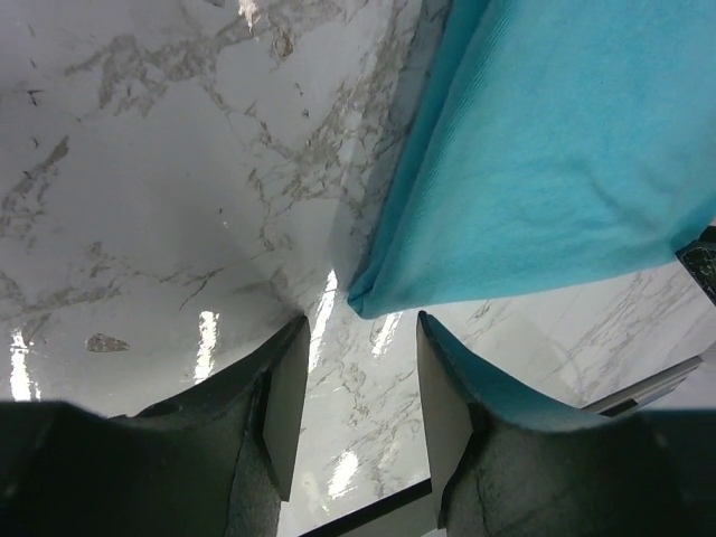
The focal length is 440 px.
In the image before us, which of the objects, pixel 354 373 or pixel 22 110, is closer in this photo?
pixel 22 110

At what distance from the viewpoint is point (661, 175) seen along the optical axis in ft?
0.62

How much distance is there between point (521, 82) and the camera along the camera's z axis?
0.12 meters

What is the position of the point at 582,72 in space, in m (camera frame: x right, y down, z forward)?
(0.063, -0.058, 0.126)

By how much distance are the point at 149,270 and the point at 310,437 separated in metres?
0.13

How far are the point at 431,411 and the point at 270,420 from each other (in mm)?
46

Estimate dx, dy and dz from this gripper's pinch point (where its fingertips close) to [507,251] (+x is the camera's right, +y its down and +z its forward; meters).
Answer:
(0.057, -0.026, 0.021)

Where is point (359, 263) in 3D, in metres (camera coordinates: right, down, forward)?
(-0.002, -0.002, 0.145)

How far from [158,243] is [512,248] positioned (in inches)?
4.96

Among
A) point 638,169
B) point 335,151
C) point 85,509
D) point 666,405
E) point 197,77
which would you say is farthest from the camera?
point 666,405

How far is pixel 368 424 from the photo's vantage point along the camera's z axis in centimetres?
23.0

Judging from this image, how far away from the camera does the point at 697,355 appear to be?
664 millimetres

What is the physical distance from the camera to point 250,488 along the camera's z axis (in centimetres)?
7.5

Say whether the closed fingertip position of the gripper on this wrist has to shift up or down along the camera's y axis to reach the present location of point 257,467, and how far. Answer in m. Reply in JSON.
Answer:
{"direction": "down", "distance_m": 0.018}

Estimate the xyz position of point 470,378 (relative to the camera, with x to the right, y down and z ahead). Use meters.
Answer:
(0.022, 0.023, 0.092)

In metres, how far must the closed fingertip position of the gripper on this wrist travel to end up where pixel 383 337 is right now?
0.03

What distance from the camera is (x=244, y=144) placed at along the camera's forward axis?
100 millimetres

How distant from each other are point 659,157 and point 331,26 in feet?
0.51

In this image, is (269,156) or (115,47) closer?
(115,47)

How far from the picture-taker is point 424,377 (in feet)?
0.42

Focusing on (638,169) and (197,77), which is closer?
(197,77)

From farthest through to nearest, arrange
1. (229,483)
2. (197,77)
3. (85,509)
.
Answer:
(197,77)
(229,483)
(85,509)

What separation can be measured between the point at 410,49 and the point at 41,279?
0.327 feet

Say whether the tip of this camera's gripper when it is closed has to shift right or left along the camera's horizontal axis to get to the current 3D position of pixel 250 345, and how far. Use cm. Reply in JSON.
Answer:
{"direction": "left", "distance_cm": 3.6}

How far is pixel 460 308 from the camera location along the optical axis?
19.6cm

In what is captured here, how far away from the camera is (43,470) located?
32 millimetres
